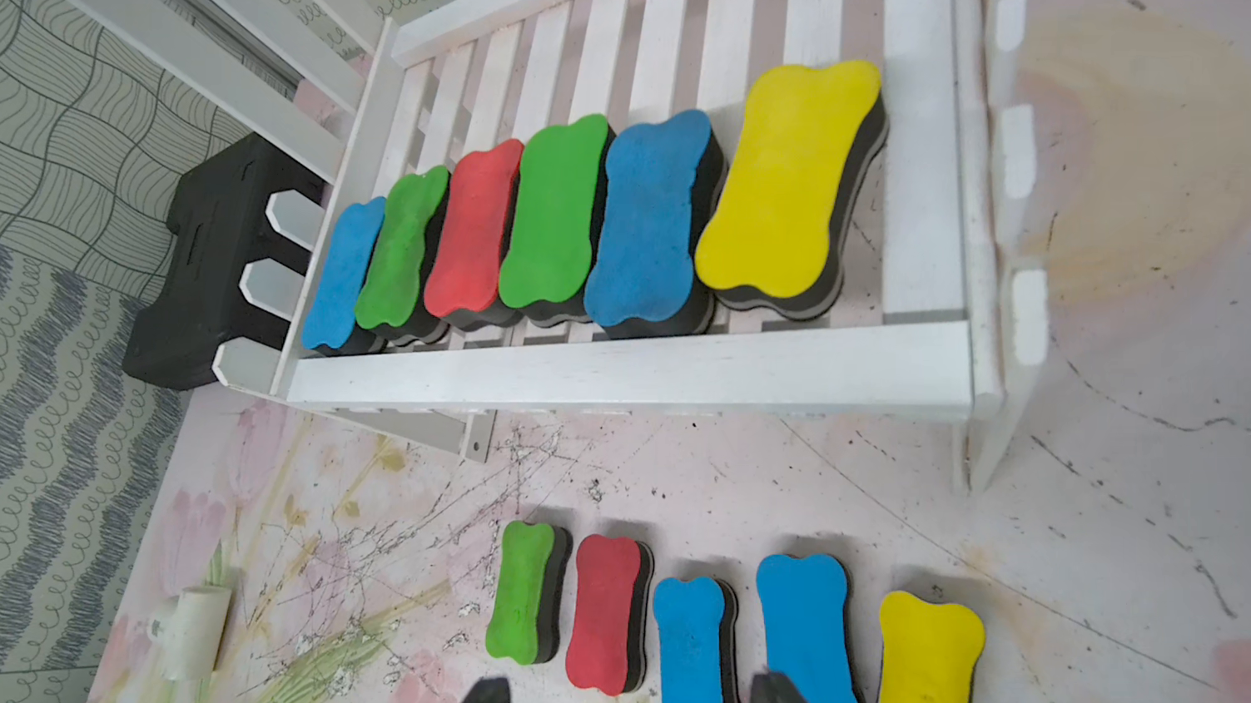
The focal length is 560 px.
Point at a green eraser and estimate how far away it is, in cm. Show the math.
Position in the image: (523, 631)
Edges: (497, 588), (559, 598)
Size in the image = sqrt((559 - 497)**2 + (598 - 588)**2) = 63 px
True size ~ 3.8 cm
Distance from the camera = focal length * true size / size in the image = 560 * 3.8 / 63 = 33.8 cm
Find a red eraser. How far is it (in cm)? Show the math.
Position in the image: (606, 661)
Edges: (575, 612), (644, 619)
Size in the image = sqrt((644 - 575)**2 + (619 - 612)**2) = 69 px
True size ~ 3.7 cm
Distance from the camera = focal length * true size / size in the image = 560 * 3.7 / 69 = 30.0 cm
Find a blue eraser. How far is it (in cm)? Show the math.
Position in the image: (800, 586)
Edges: (767, 655), (847, 647)
Size in the image = sqrt((847 - 767)**2 + (655 - 647)**2) = 80 px
True size ~ 3.3 cm
Distance from the camera = focal length * true size / size in the image = 560 * 3.3 / 80 = 23.1 cm
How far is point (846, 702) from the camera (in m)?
0.228
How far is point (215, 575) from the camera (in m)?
0.494
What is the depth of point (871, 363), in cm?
14.2
